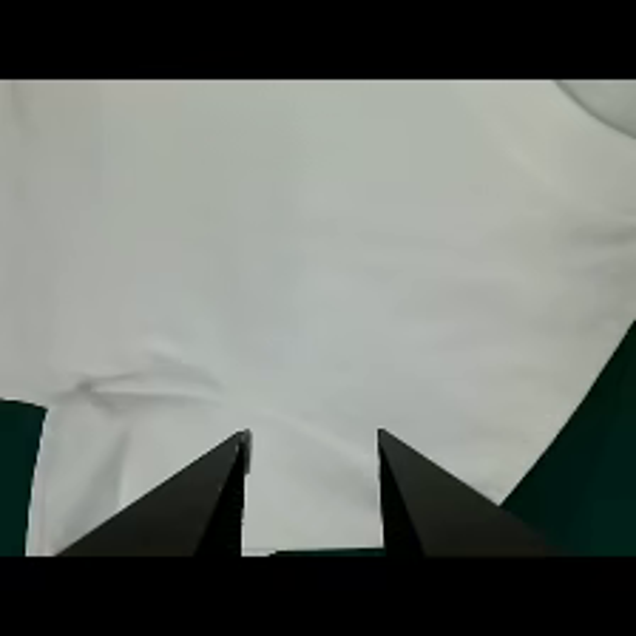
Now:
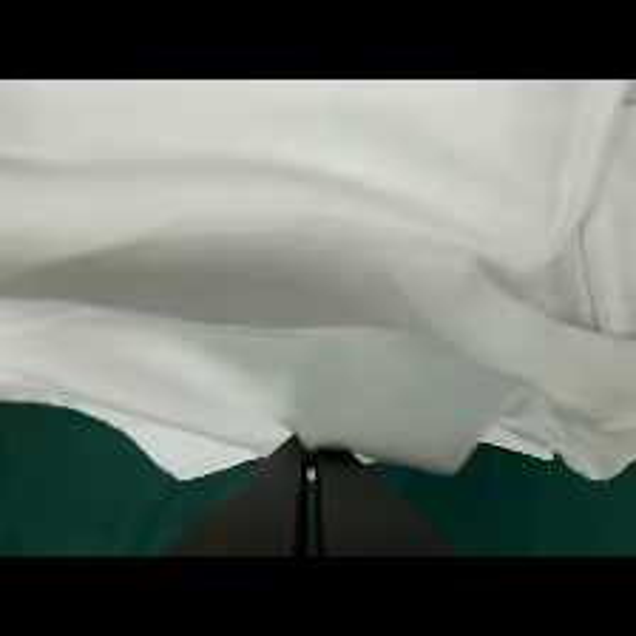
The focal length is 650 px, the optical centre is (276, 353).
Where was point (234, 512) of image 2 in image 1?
on the gripper
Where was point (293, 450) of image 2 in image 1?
on the gripper
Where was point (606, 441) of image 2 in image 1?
out of view
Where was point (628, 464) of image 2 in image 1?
out of view
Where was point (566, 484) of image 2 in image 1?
out of view
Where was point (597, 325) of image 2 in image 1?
out of view
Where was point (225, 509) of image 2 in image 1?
on the gripper
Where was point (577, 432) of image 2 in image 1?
out of view
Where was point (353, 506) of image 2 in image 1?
on the gripper
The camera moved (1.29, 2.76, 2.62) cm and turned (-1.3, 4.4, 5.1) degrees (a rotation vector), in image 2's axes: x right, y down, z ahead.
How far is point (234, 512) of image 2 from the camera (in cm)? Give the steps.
Match in image 1: it moves with the camera, so can't triangulate
Depth by eye: about 11.9 cm
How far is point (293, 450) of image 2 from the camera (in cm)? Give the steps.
Match in image 1: it moves with the camera, so can't triangulate
Depth by eye: about 15.2 cm
